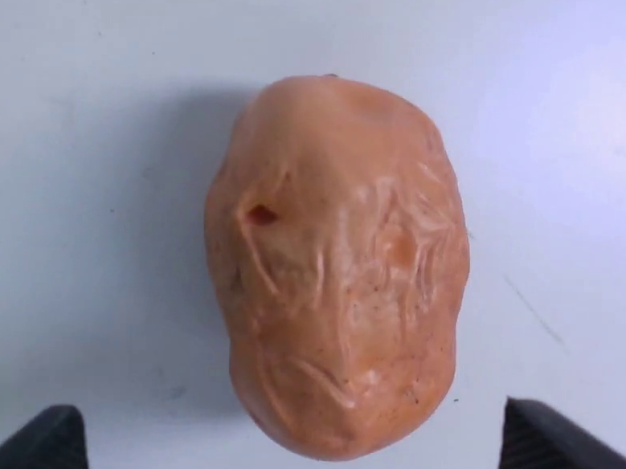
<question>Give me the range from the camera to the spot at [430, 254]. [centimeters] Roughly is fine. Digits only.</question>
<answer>16</answer>
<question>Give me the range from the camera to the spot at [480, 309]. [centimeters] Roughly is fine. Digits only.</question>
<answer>23</answer>
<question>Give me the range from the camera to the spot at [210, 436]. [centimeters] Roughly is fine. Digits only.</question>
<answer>22</answer>
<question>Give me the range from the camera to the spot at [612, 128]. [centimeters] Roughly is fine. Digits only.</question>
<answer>24</answer>
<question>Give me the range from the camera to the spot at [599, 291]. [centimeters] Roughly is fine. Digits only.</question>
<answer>24</answer>
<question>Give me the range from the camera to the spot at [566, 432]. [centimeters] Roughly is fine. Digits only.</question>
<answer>10</answer>
